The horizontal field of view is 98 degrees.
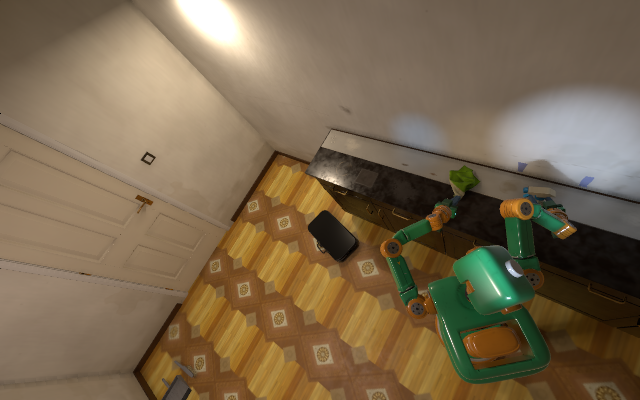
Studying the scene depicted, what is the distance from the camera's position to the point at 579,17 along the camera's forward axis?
71.8 cm

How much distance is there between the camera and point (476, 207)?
4.615ft

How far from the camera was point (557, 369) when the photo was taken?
5.499 feet

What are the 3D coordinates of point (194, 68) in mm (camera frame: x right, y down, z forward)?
(-1060, -1111, 2367)

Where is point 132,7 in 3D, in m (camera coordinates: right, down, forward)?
(-1.288, -1.322, 1.924)

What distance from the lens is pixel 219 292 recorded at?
293.7 centimetres

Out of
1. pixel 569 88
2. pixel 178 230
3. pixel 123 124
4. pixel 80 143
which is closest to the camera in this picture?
pixel 569 88

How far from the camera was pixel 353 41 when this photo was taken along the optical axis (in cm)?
118.8

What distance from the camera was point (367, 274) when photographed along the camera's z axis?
7.801 feet

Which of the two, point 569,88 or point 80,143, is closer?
point 569,88

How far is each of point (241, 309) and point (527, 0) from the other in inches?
113.42

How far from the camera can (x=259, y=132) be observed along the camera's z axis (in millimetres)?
3077

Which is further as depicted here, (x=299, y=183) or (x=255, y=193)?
(x=255, y=193)

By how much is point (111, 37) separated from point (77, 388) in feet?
9.22

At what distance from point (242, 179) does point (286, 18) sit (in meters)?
2.10

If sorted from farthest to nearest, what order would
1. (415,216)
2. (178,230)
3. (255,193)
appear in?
1. (255,193)
2. (178,230)
3. (415,216)

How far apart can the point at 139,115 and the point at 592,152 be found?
2.71 metres

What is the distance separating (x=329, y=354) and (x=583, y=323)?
1.69m

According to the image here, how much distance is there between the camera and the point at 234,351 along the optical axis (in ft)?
8.49

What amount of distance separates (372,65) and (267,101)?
3.845ft

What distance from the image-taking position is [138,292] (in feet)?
8.68

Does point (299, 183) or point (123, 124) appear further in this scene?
point (299, 183)

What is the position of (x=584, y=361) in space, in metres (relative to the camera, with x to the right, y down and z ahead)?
(1.552, 0.948, 1.644)
